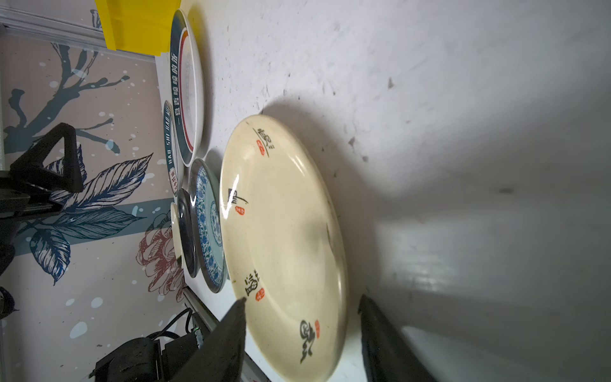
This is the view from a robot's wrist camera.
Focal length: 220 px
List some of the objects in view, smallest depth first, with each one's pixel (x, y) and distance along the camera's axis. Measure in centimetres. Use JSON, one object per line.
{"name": "cream plate", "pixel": [283, 248], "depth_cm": 14.0}
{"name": "blue patterned plate", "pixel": [203, 185], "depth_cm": 27.9}
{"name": "yellow plastic container", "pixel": [144, 26], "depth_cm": 35.9}
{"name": "black plate", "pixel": [188, 243], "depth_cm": 40.7}
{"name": "cream plate", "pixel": [178, 247], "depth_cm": 54.8}

